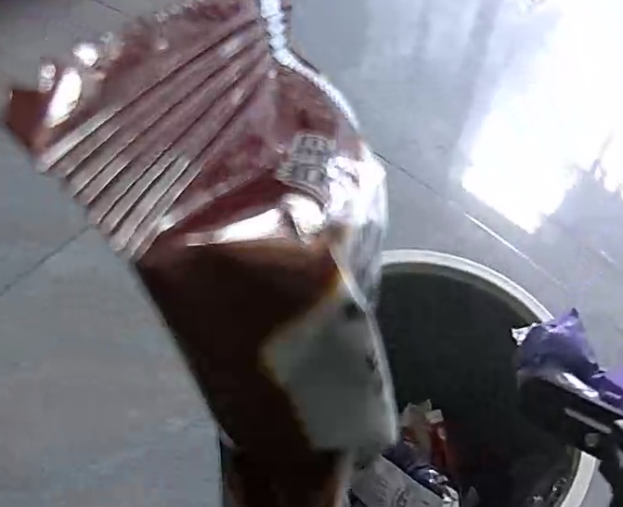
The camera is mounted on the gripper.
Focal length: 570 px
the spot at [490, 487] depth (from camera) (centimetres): 42.8
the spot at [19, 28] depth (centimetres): 112.6
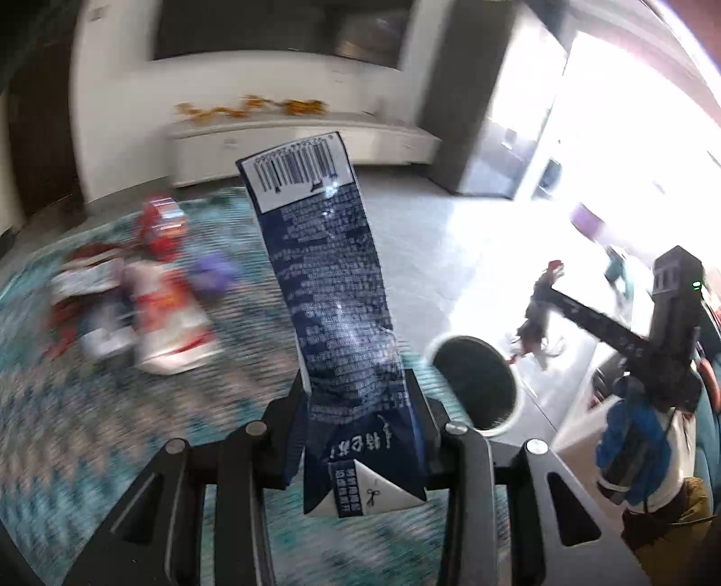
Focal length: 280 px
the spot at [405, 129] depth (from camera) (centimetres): 162.4
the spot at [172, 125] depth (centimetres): 97.5
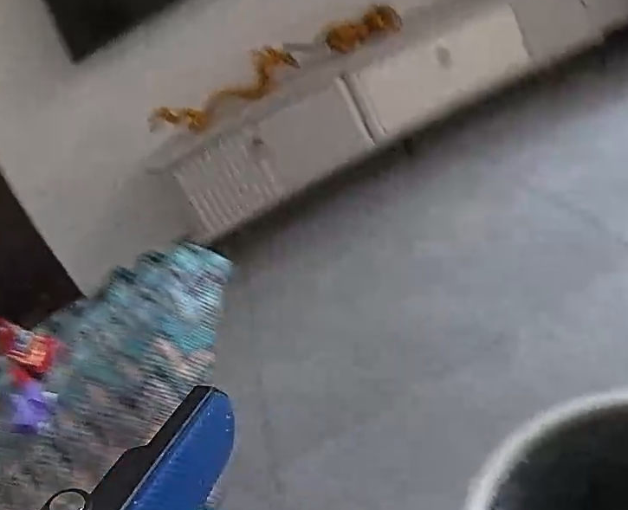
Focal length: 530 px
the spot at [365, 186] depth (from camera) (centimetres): 170.3
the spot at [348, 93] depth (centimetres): 155.5
